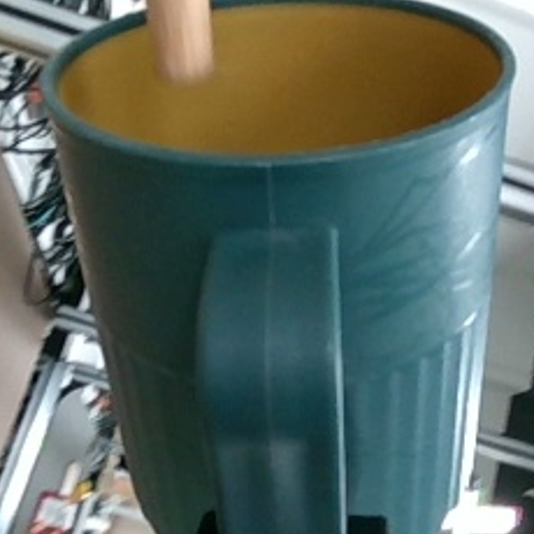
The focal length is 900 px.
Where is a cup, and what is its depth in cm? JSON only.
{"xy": [284, 214], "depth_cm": 12.6}
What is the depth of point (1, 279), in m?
1.299
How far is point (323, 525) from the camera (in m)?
0.126
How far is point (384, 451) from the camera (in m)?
0.154
